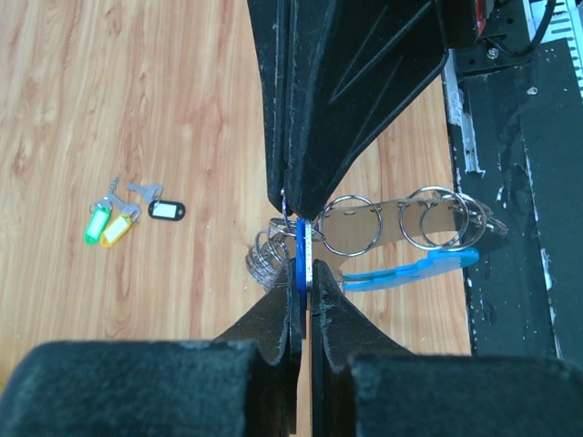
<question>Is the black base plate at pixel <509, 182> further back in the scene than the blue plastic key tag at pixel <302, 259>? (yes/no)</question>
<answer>Yes.</answer>
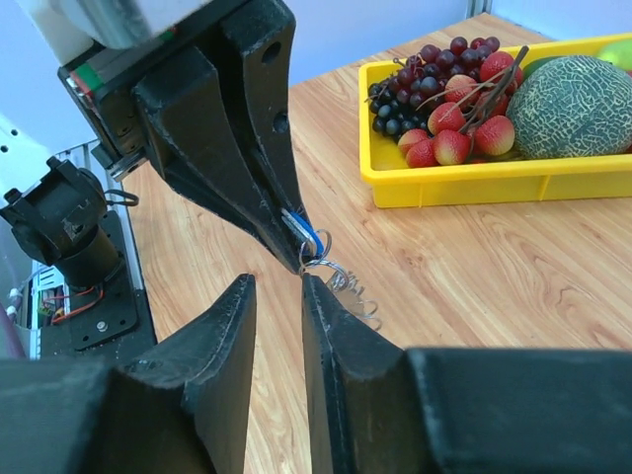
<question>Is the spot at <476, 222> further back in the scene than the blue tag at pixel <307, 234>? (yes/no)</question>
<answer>Yes.</answer>
